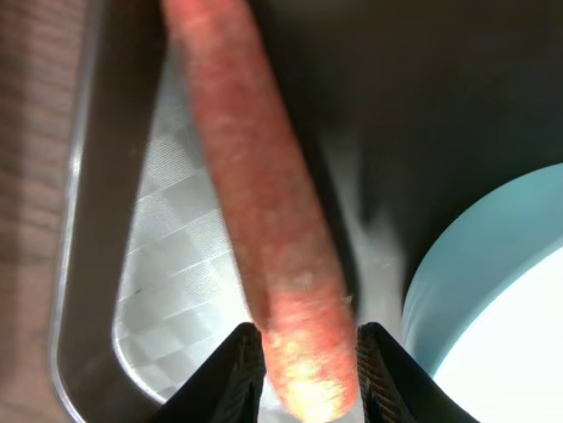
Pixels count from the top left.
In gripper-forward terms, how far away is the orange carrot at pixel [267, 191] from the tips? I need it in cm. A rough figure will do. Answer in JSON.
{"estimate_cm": 1}
